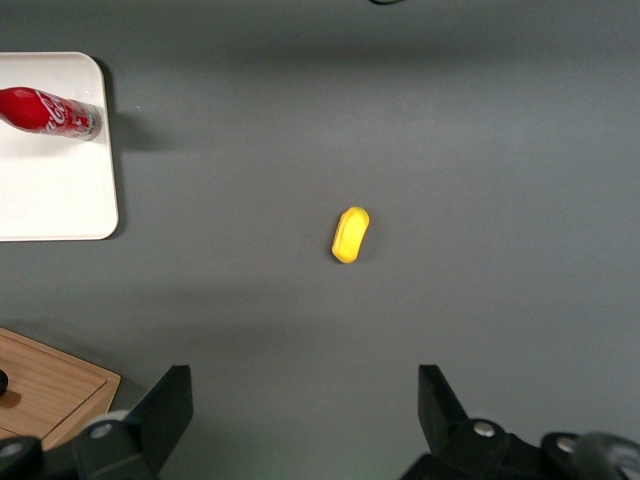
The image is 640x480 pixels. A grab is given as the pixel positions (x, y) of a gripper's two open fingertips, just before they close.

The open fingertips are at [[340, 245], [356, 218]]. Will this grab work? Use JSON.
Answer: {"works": false, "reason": "too_narrow"}

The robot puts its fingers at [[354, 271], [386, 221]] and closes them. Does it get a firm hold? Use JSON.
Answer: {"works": false, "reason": "slips"}

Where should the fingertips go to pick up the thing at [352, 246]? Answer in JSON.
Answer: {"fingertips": [[330, 226], [366, 239]]}

